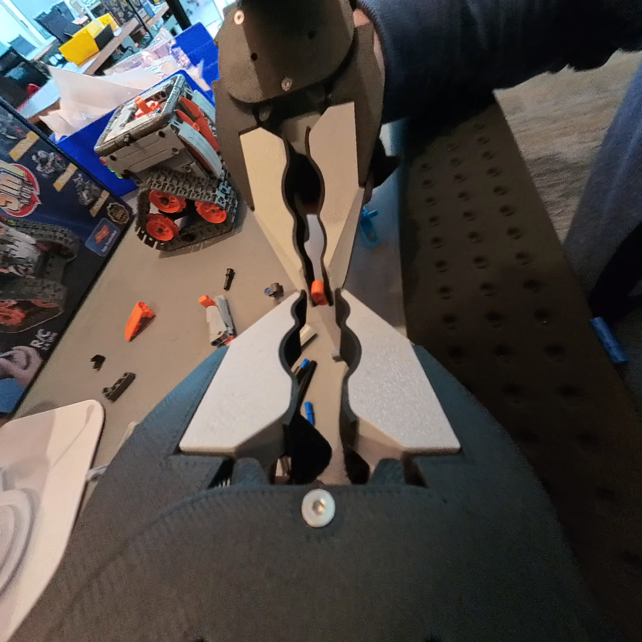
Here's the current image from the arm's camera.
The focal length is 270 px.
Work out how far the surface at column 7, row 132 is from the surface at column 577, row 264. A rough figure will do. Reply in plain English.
The 3D distance between the surface at column 7, row 132 and the surface at column 577, row 264 comes to 56 centimeters.
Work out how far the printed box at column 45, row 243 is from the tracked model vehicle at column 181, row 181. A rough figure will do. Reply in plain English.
The 3D distance between the printed box at column 45, row 243 and the tracked model vehicle at column 181, row 181 comes to 20 centimeters.
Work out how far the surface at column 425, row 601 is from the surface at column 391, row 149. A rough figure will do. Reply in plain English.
The 3D distance between the surface at column 425, row 601 and the surface at column 391, row 149 comes to 34 centimeters.
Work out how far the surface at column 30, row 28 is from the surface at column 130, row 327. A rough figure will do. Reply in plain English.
The 3D distance between the surface at column 30, row 28 and the surface at column 130, row 327 comes to 624 centimeters.
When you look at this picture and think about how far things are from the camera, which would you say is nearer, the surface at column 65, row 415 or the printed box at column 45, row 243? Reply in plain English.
The nearer to the camera, of the surface at column 65, row 415 and the printed box at column 45, row 243, is the surface at column 65, row 415.
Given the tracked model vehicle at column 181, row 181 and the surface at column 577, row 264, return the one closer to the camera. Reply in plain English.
Comparing how far the tracked model vehicle at column 181, row 181 and the surface at column 577, row 264 are from the camera, the nearer is the surface at column 577, row 264.
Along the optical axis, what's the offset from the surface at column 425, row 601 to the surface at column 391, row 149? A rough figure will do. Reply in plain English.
Compared with the surface at column 425, row 601, the surface at column 391, row 149 is farther from the lens by 25 centimeters.
